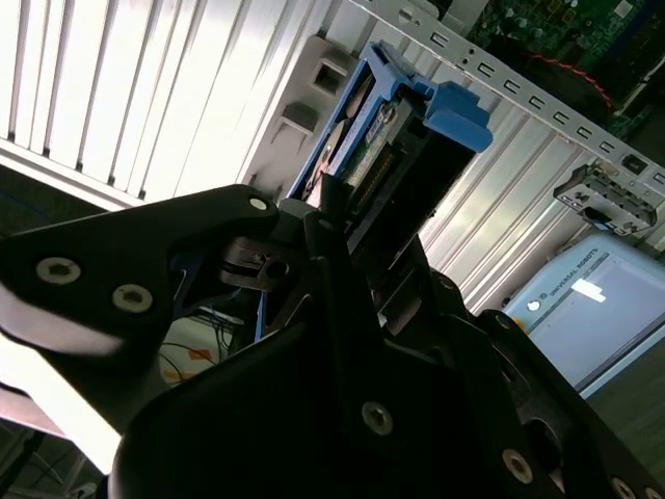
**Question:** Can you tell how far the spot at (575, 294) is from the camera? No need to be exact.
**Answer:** Around 537 mm

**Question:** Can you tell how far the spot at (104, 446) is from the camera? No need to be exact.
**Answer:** Around 64 mm

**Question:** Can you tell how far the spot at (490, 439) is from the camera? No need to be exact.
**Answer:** Around 72 mm

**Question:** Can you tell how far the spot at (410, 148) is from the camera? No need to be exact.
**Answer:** Around 123 mm

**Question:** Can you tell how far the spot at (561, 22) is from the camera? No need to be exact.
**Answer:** Around 388 mm

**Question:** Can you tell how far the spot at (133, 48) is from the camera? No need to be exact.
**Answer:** Around 429 mm

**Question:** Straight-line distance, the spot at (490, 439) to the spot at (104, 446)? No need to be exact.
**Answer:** Around 64 mm

